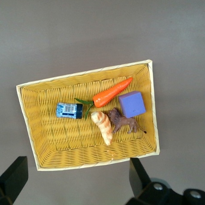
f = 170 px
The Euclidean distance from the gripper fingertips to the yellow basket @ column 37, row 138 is 16.7 in.
